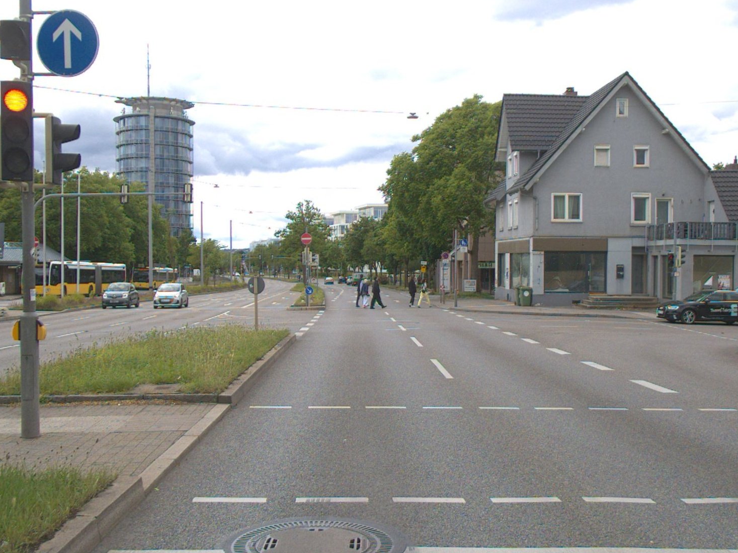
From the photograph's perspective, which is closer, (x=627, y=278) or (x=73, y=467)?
(x=73, y=467)

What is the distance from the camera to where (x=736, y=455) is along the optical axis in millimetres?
7365

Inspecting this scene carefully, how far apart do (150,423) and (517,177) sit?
4143 cm

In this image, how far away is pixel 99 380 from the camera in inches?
400

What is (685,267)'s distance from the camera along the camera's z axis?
39.7 meters

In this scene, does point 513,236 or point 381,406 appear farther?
point 513,236

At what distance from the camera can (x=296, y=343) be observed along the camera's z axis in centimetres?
1884

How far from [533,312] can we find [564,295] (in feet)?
23.1

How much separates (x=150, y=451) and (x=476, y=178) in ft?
178

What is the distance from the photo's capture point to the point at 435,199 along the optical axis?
58.5 meters

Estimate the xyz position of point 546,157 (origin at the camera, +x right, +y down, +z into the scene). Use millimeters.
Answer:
(9763, -6263, 44573)

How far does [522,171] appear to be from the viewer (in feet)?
155

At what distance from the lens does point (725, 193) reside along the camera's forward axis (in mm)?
41915

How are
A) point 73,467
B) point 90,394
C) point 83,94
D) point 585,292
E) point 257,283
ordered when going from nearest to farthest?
1. point 73,467
2. point 83,94
3. point 90,394
4. point 257,283
5. point 585,292

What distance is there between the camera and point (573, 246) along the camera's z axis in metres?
43.7

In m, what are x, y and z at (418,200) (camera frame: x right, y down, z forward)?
(3.79, -5.52, 61.66)

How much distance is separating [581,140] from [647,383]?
108 feet

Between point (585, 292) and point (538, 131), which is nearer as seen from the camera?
point (585, 292)

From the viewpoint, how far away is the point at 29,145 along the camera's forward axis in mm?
7401

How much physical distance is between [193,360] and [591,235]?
34.7 m

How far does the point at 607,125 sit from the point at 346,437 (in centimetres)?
3920

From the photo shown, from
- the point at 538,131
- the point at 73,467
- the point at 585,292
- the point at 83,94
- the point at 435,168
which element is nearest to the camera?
the point at 73,467

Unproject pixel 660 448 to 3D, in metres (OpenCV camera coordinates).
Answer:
(2.74, 1.54, 7.58)
